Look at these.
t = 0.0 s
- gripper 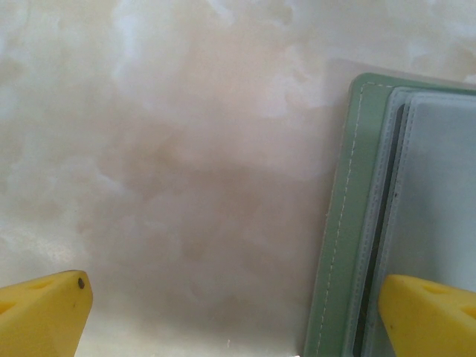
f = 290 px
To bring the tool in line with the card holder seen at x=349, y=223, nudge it right.
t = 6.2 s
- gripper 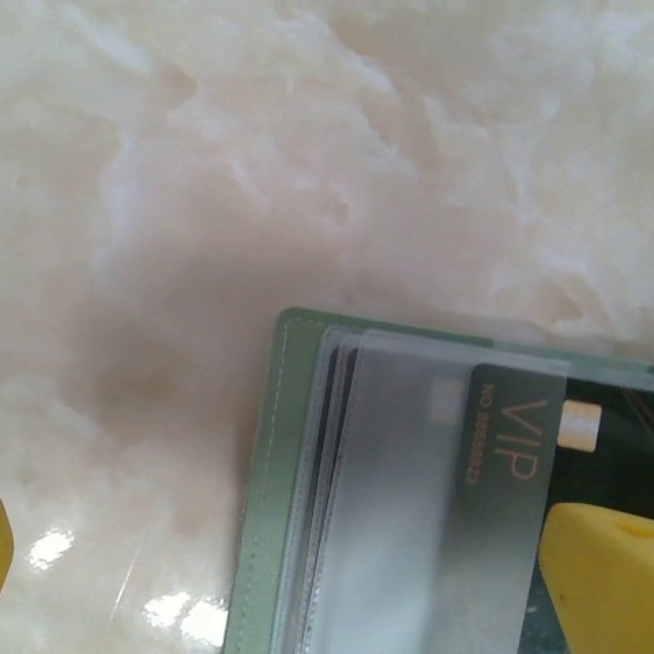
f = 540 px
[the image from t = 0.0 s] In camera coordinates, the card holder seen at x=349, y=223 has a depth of 3.9 inches.
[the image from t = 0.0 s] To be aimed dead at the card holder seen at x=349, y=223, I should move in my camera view up.
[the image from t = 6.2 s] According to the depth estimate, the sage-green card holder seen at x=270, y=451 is 5.5 inches from the camera.
